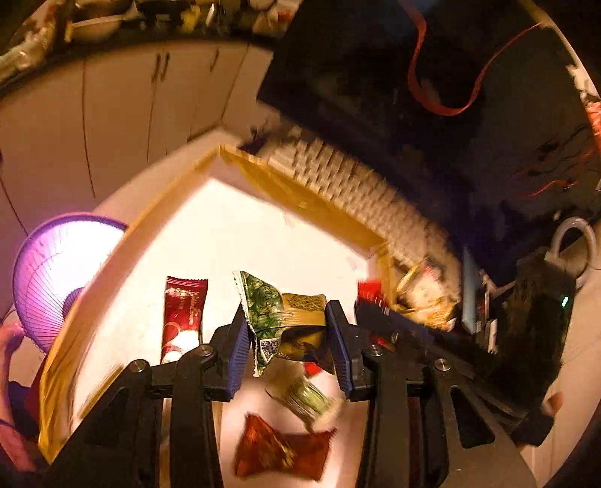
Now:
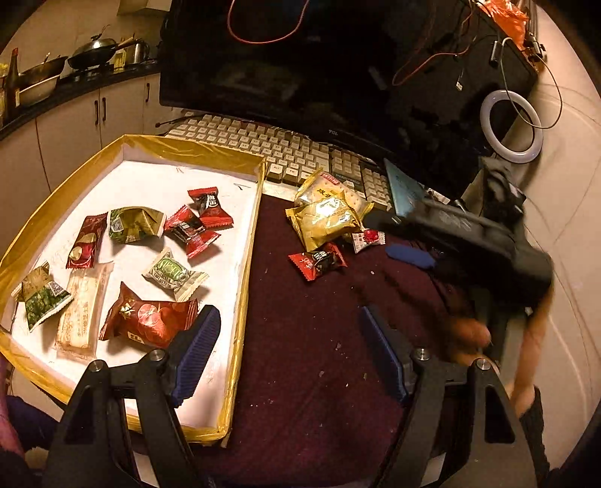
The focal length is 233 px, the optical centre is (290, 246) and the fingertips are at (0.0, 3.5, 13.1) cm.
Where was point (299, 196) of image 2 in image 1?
[403, 288]
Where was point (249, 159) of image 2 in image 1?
[371, 237]
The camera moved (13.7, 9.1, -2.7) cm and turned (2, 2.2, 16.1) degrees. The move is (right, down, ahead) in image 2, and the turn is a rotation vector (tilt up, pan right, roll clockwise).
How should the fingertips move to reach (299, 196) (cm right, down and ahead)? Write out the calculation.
Same point in image 1: (403, 288)
Lens distortion: too large to triangulate
Depth by eye ≈ 30.5 cm
Right of the camera ≈ 1.2 cm
Down from the camera ≈ -6.7 cm
Offset = (right, down, depth) − fingertips = (1.2, -6.7, 30.5) − (0.0, 3.5, 13.1) = (1.2, -10.2, 17.4) cm
Would the fingertips close on that exact spot? no
